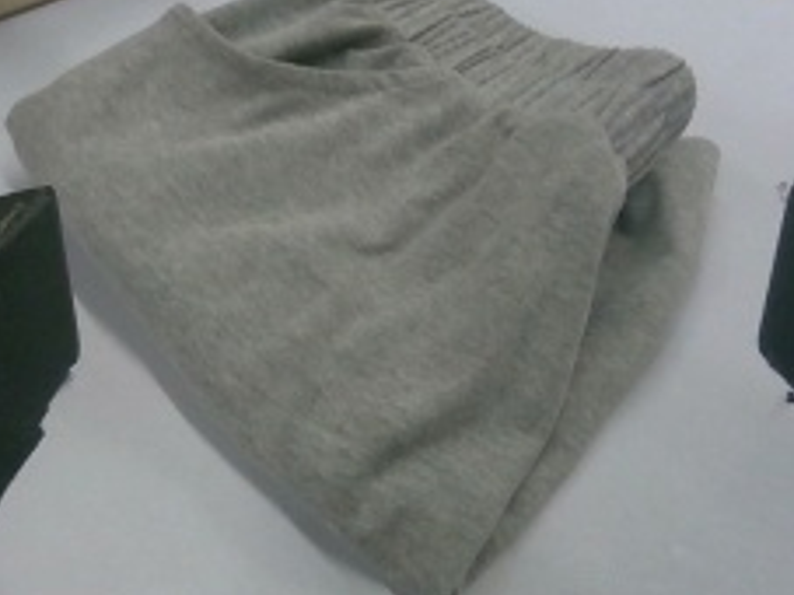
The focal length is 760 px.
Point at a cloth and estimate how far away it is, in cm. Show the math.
Location: (365, 225)
Endpoints: (167, 14), (605, 416)
Span in pixels = √((605 − 167)² + (416 − 14)²) = 595 px
True span ≈ 20.0 cm
Depth = focal length × true span / span in pixels = 760 × 20.0 / 595 = 25.5 cm
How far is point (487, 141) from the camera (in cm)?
24.4
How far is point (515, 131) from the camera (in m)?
0.238
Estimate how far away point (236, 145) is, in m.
0.252
